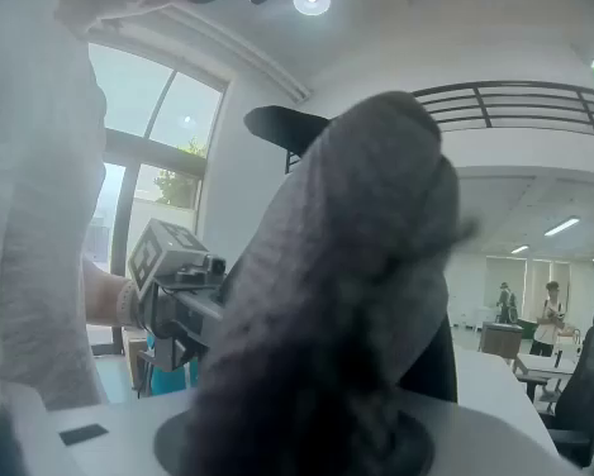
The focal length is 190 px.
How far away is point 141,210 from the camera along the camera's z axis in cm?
208.7

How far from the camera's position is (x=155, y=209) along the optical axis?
7.308 feet

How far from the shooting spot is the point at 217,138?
272.6 centimetres

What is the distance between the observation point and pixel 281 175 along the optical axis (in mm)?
3583

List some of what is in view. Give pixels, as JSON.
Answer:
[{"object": "backpack", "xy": [338, 314]}]

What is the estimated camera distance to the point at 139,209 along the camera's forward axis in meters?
2.076

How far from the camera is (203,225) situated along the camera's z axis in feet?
8.105

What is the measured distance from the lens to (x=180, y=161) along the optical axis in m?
2.470

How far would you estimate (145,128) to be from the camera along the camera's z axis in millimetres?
2070
